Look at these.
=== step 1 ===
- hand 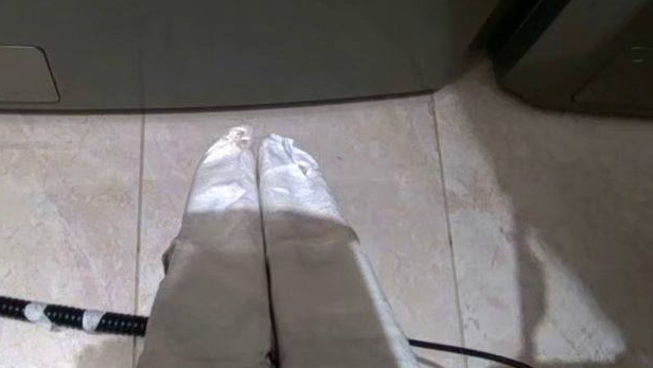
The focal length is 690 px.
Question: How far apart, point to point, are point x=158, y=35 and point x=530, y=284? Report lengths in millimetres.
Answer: Estimated: 455 mm.

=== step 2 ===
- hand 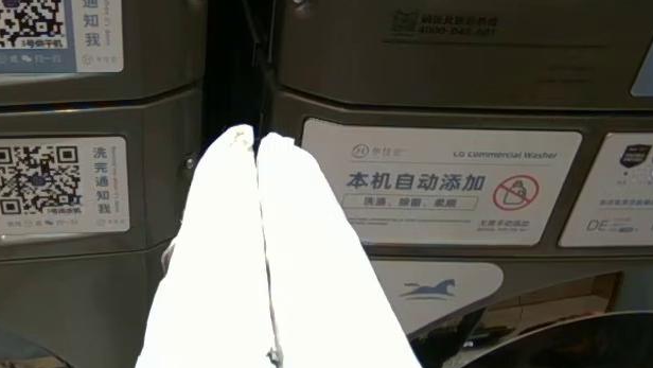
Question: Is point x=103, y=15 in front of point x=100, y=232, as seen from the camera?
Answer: Yep.

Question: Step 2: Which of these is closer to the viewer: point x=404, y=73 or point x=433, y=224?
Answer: I'd say point x=404, y=73.

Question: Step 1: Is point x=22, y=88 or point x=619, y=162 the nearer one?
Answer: Pretty sure it's point x=22, y=88.

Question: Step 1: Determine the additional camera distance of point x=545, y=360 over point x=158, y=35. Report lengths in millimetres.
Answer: Looks like 127 mm.

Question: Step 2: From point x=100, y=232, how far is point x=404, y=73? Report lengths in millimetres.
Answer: I'd say 244 mm.

